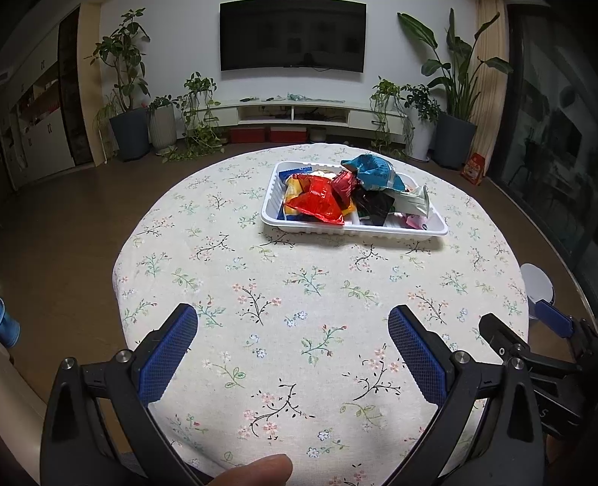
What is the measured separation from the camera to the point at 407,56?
1531mm

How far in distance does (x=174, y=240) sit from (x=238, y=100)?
2.085 m

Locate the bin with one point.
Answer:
(538, 280)

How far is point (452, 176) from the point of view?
5.934 feet

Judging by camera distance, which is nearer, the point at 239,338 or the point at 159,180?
the point at 239,338

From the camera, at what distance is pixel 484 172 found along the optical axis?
1.899 meters

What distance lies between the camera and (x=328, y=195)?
0.293 m

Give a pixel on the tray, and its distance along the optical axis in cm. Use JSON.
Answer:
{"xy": [360, 230], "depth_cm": 29.0}

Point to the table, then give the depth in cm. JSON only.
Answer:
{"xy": [209, 270], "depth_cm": 26.4}

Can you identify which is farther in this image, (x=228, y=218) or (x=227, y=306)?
(x=228, y=218)

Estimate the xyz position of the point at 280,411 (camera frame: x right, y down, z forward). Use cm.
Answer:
(-1.4, 13.3, 14.9)

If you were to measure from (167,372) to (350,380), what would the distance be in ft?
0.504

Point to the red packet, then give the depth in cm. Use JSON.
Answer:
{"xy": [316, 202], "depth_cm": 29.1}

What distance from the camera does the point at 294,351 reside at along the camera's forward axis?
0.195m

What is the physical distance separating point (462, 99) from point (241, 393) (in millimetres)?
2531

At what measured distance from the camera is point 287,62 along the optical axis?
5.466 feet

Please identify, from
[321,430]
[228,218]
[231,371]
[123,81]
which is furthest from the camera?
[123,81]

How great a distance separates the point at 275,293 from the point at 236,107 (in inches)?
78.31

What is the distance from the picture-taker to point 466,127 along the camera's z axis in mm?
1591

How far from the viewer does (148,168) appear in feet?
5.645

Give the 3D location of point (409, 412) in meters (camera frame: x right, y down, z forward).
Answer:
(0.093, 0.141, 0.140)
